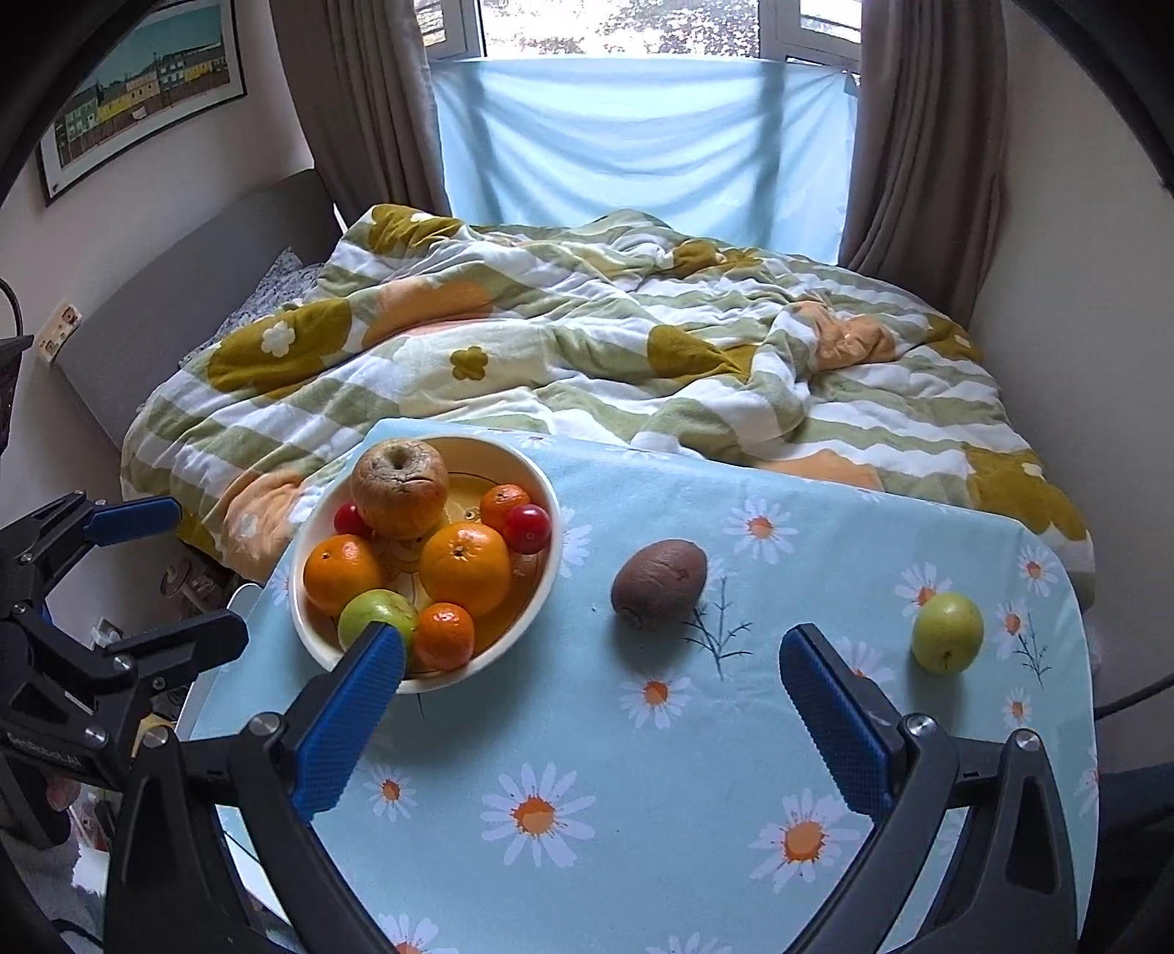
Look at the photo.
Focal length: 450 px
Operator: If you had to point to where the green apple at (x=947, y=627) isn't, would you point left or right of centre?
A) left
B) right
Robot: A
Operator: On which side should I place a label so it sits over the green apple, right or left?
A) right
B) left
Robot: A
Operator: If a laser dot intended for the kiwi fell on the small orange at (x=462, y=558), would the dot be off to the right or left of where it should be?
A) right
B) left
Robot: B
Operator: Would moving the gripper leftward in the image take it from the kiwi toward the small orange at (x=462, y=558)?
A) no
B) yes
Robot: B
